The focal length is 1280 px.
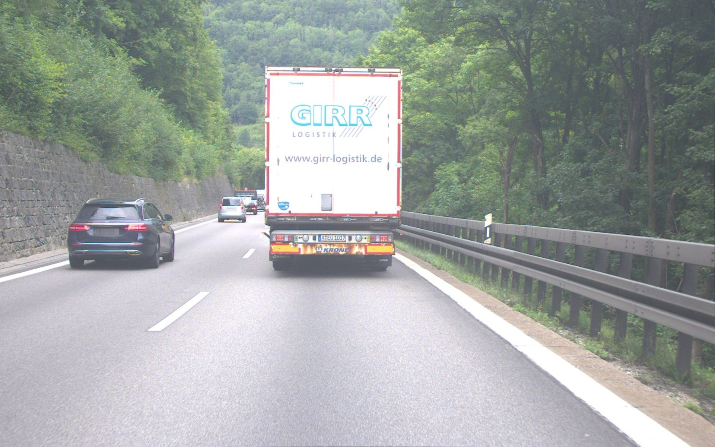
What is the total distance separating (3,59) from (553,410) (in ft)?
74.5

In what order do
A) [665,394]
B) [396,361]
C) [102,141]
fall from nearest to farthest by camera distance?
1. [665,394]
2. [396,361]
3. [102,141]

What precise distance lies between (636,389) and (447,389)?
1546 millimetres

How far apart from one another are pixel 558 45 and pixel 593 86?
1860mm

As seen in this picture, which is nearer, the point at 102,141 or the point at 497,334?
the point at 497,334

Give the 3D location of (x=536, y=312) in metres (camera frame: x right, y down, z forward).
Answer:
(2.44, 1.25, 17.18)

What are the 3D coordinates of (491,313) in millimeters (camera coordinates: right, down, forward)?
(1806, 1244, 16958)

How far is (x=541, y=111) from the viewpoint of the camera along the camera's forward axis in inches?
1715

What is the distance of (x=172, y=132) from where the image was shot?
6498 centimetres

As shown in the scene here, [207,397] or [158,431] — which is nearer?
[158,431]

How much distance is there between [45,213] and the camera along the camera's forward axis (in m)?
31.9

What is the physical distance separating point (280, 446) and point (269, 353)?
4554mm

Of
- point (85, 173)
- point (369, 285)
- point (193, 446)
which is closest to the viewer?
point (193, 446)

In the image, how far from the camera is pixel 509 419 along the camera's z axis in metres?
8.76

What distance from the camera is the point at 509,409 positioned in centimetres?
910

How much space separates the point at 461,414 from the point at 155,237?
1691 cm

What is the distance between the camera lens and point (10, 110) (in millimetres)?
31112

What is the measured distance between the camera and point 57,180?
113ft

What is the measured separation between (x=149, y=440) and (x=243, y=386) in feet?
7.47

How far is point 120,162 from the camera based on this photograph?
159 feet

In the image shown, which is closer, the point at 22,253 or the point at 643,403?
the point at 643,403

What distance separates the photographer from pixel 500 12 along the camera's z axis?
40620 millimetres

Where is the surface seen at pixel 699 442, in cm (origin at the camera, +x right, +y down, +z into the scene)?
(219, 141, 811)
